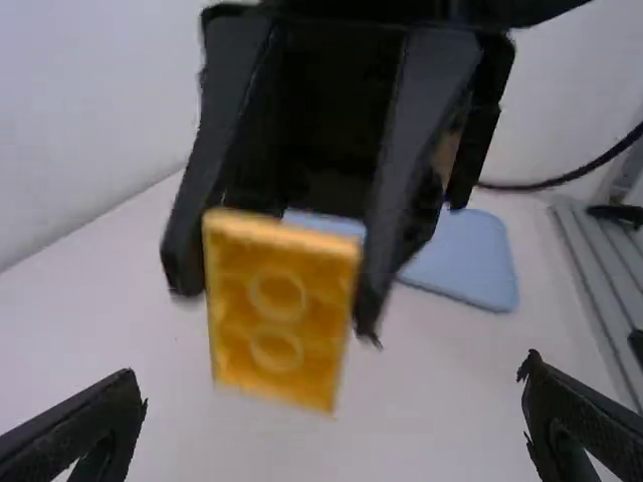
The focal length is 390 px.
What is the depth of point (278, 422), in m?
0.33
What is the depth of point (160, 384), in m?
0.35
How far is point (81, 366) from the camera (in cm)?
34.9
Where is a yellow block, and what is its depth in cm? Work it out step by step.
Pixel: (279, 316)
Edge pixels: (207, 301), (349, 322)
Apparent span = √((349 - 207)² + (322 - 301)²) = 144 px
Real span ≈ 2.9 cm
Depth = focal length × real span / apparent span = 390 × 2.9 / 144 = 7.9 cm
